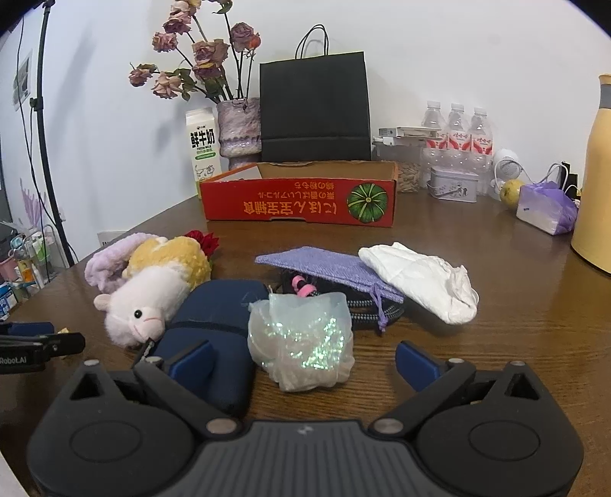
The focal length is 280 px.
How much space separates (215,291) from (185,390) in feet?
0.51

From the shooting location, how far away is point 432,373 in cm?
9.6

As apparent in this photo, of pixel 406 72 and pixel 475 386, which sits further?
pixel 406 72

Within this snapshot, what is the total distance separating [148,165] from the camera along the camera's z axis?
0.85 meters

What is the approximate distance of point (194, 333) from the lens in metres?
0.17

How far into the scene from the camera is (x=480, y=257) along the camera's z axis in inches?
12.11

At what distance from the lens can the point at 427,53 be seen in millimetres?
493

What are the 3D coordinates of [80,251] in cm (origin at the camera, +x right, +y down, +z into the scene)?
(-125.1, -13.2, 120.1)

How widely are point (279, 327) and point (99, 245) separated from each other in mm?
1427

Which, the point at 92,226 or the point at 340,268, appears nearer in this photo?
the point at 340,268

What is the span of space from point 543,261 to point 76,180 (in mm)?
1644

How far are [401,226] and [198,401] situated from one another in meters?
0.40

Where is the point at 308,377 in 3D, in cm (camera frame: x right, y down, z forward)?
(0.1, 5.3, 14.0)

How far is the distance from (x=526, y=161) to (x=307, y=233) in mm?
651

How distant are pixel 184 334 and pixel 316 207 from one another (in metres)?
0.30

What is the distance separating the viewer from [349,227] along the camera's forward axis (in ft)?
1.34

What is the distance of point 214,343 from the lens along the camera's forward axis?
16.7 centimetres

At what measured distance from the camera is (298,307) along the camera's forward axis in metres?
0.15

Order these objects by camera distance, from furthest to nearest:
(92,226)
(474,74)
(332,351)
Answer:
1. (92,226)
2. (474,74)
3. (332,351)

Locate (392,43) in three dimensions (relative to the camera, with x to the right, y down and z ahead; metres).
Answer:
(0.213, -0.577, 0.505)

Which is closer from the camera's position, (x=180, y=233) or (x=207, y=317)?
(x=207, y=317)

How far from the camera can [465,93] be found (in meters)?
0.52

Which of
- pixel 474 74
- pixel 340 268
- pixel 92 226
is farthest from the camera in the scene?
pixel 92 226
